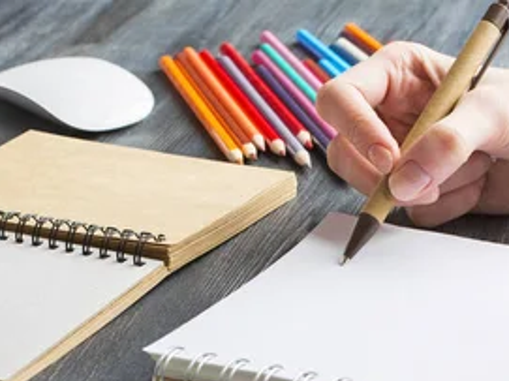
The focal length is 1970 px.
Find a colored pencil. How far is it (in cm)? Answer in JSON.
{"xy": [267, 113], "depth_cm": 87.4}
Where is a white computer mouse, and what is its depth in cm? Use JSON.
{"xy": [76, 92], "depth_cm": 88.7}
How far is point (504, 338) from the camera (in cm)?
64.2
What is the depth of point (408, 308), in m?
0.667
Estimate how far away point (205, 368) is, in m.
0.631
